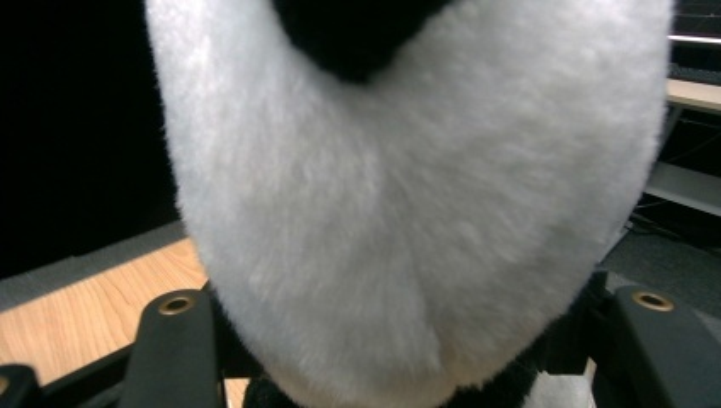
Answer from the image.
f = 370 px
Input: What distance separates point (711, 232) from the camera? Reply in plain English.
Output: Relative to the camera, point (711, 232) sits at a depth of 162.3 centimetres.
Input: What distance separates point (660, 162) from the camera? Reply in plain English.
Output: Relative to the camera, point (660, 162) sits at a depth of 156.8 centimetres.
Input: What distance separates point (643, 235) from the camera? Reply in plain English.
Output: Relative to the camera, point (643, 235) sits at a depth of 173.4 centimetres.
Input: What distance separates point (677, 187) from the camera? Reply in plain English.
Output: Relative to the camera, point (677, 187) sits at a depth of 151.7 centimetres.
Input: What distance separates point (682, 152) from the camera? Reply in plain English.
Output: Relative to the camera, point (682, 152) sits at a depth of 152.7 centimetres.
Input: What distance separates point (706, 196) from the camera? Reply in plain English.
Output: Relative to the camera, point (706, 196) sits at a depth of 146.2 centimetres.
